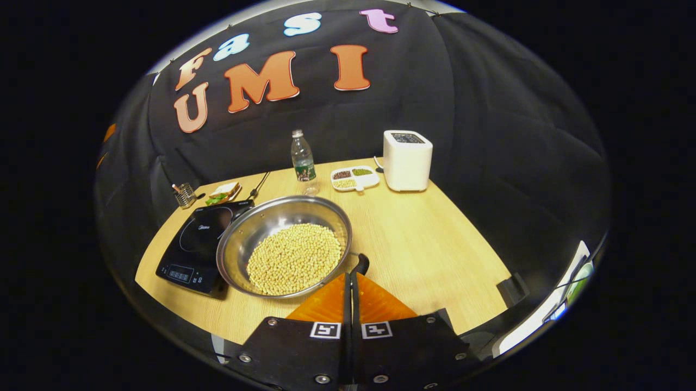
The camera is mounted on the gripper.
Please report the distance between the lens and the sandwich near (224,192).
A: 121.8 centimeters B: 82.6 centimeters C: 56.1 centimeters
C: 56.1 centimeters
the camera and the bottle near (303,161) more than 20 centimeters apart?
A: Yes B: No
A: Yes
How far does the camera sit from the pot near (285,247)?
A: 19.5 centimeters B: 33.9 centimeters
B: 33.9 centimeters
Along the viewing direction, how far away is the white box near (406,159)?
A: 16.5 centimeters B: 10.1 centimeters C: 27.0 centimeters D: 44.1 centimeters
D: 44.1 centimeters
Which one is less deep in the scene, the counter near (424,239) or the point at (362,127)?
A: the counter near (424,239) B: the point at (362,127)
A: the counter near (424,239)
